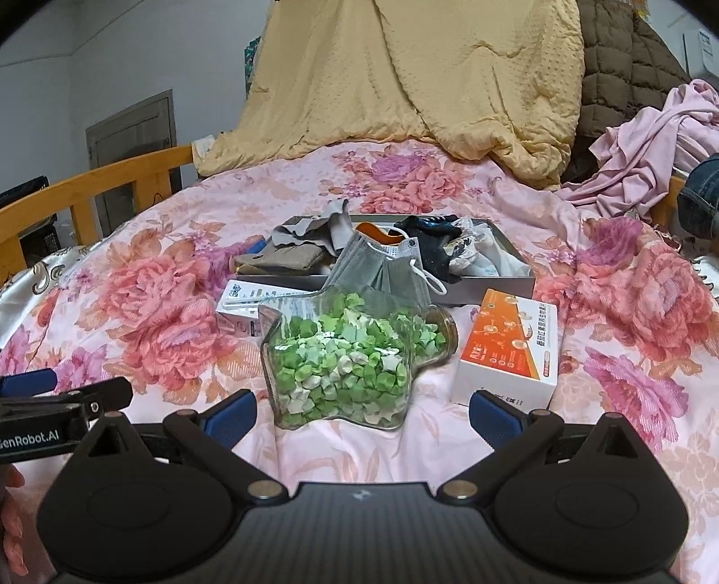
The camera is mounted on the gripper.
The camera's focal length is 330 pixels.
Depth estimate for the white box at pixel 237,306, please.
0.318 metres.
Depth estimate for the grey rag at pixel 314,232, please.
0.395 metres.
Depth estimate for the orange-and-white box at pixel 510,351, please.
0.237 metres.
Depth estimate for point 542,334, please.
0.254 metres.
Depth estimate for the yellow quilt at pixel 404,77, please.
0.831 metres.
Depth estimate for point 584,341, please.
0.273 metres.
